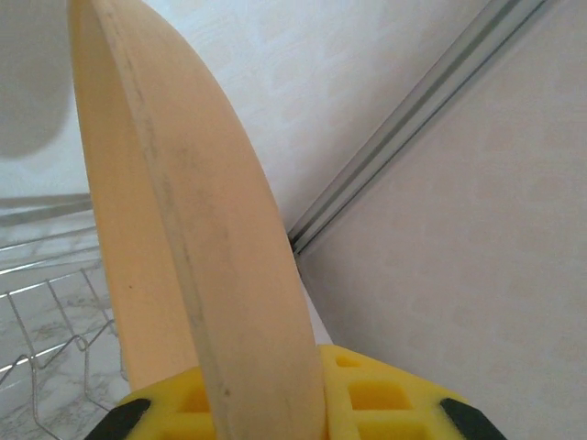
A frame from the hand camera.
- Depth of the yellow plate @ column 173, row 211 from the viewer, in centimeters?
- 5.2cm
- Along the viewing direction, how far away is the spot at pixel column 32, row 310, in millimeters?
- 334mm
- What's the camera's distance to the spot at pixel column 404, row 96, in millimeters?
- 398mm
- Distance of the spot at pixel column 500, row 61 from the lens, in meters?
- 0.353m
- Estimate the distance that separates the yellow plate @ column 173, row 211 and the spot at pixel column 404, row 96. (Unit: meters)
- 0.398m
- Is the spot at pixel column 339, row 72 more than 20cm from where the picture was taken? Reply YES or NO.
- YES
